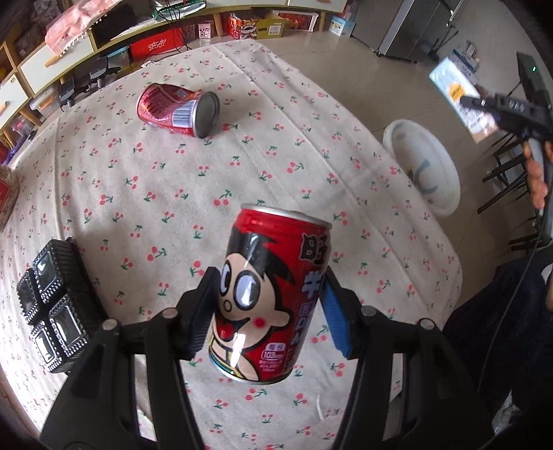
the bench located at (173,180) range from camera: 19 cm.
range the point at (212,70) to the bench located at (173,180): 19 cm.
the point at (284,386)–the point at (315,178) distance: 20 cm.
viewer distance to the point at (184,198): 19 cm.
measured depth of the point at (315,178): 21 cm.
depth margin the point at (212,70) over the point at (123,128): 5 cm.
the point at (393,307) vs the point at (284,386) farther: The point at (393,307).
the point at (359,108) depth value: 74 cm.
